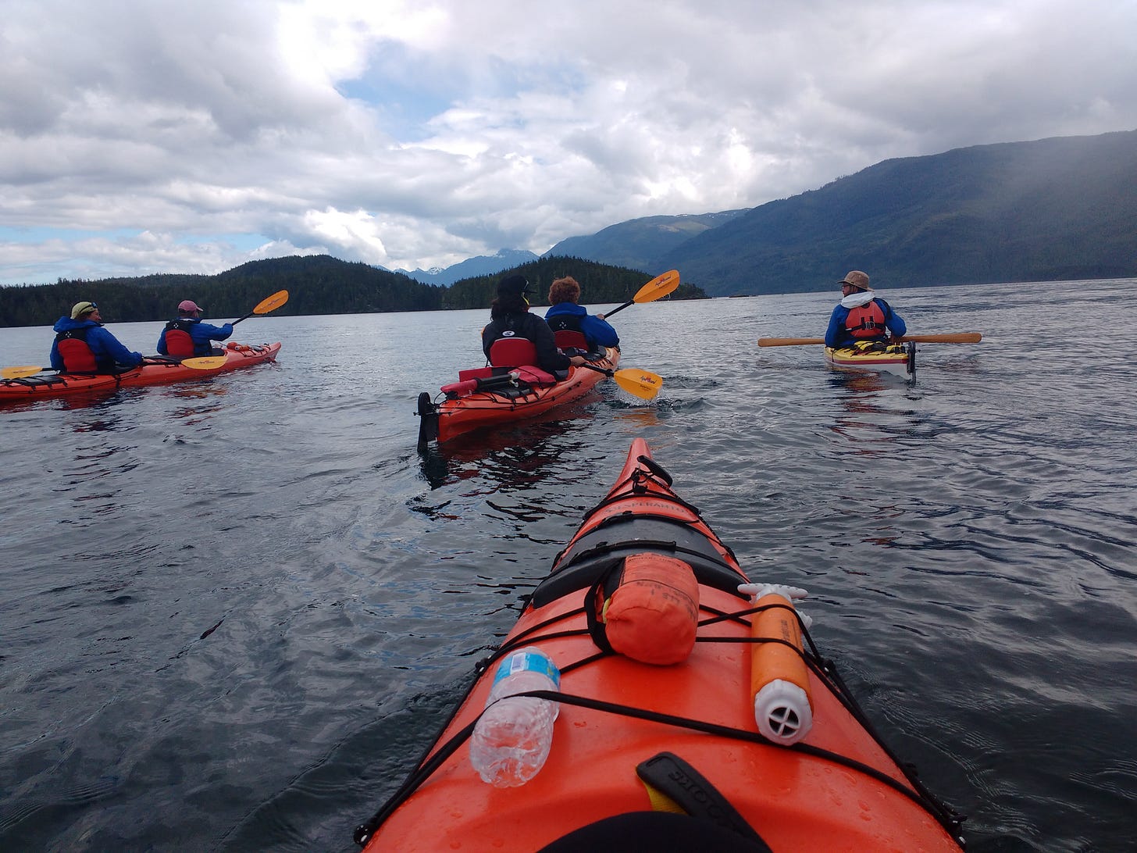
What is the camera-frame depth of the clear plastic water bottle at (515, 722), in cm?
165.3
